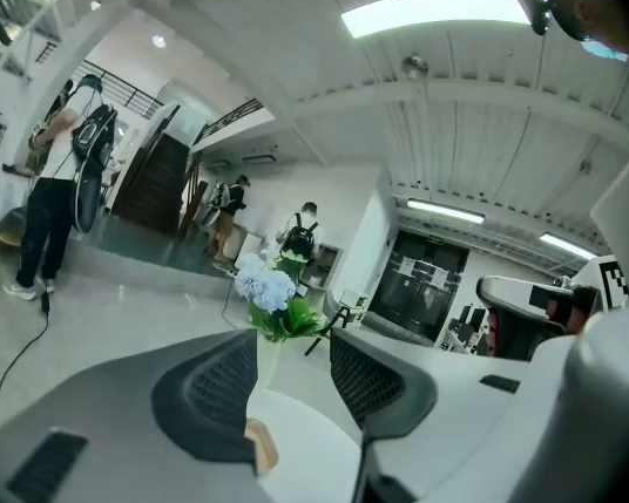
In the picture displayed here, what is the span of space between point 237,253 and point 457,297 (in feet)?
17.87

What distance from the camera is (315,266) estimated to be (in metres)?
2.67

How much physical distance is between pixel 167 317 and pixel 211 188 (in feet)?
20.22

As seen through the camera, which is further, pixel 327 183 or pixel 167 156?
pixel 167 156

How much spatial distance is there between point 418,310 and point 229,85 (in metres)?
8.77

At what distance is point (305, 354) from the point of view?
74.30 inches

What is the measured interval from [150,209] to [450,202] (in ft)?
19.68

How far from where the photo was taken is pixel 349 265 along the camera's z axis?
105.66 inches

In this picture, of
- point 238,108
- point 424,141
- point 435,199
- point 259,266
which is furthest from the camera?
point 238,108

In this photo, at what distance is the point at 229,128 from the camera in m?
3.25

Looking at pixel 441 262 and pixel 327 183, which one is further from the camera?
pixel 441 262

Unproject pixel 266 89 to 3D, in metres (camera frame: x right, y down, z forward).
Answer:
(-0.544, -2.013, 1.676)

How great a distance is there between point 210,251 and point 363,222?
2.80m

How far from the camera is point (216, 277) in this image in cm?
213.8

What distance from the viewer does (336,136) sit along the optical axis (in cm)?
254.9

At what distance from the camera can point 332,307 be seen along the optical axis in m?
1.99

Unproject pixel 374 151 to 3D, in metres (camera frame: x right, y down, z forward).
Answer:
(0.992, -1.580, 2.569)

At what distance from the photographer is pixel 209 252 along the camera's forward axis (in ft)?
10.05

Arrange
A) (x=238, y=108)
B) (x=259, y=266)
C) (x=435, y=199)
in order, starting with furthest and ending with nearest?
(x=238, y=108) > (x=435, y=199) > (x=259, y=266)

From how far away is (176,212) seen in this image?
358.0 cm

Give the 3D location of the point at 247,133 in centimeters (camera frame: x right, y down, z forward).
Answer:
(-121.9, -221.5, 277.5)

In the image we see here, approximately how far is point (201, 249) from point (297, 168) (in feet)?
8.77

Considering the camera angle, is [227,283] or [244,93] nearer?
[227,283]
